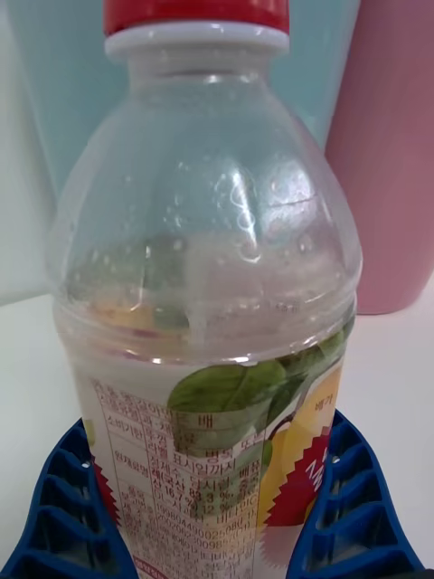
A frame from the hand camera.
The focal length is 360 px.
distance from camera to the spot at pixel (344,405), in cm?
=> 21.9 centimetres, roughly.
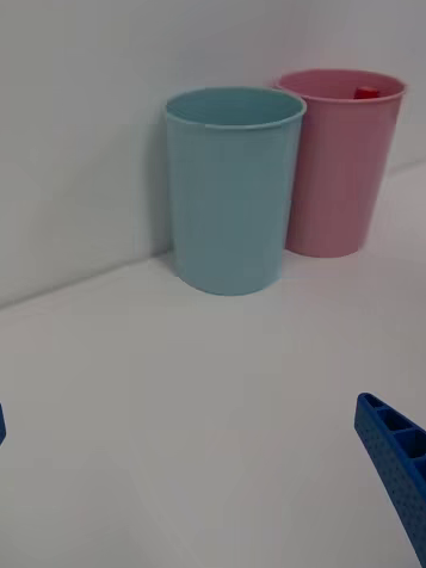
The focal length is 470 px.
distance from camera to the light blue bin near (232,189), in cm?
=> 51.8 centimetres, roughly.
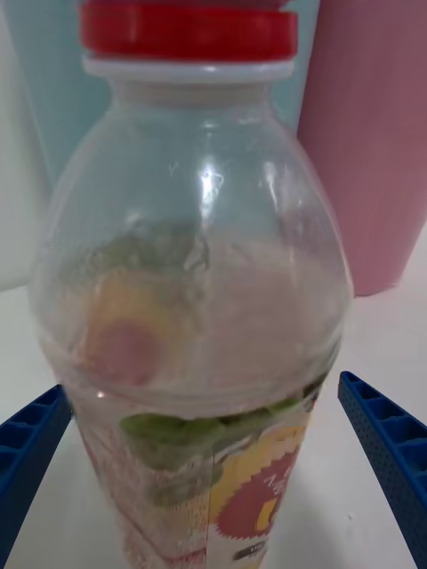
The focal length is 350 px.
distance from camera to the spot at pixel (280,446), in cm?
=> 7.8 centimetres, roughly.
